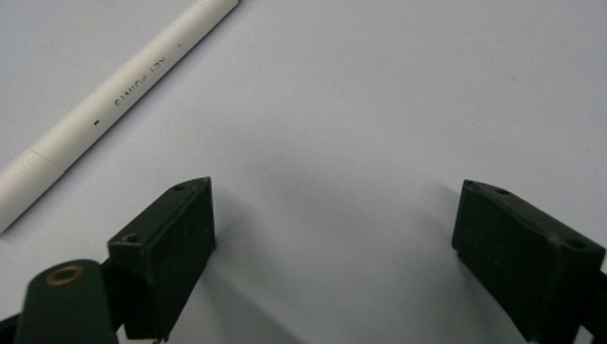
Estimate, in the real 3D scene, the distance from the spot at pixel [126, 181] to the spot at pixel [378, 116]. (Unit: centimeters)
10.0

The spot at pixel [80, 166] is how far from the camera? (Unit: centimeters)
11.6

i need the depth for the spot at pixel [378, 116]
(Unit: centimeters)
12.8

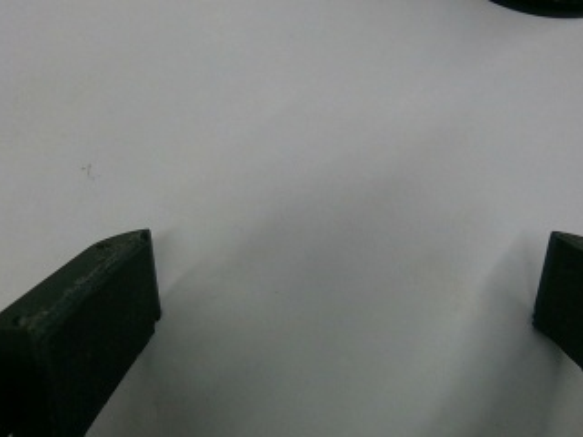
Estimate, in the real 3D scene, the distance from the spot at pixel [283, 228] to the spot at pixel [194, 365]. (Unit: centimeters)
4.1

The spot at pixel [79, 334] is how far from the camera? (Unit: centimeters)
6.1

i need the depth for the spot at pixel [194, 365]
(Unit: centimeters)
9.5

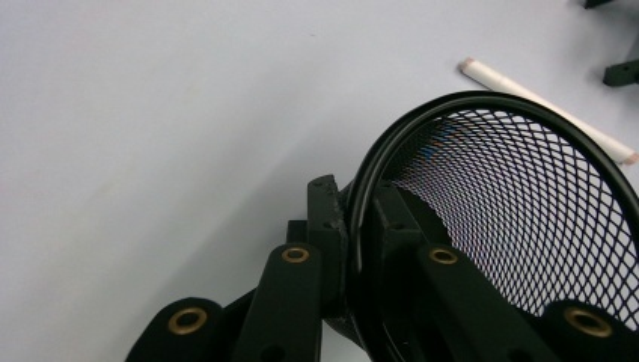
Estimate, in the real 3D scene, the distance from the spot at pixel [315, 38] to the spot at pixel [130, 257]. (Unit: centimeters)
19.3

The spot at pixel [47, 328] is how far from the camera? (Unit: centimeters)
16.9

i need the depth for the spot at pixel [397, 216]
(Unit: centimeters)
8.5

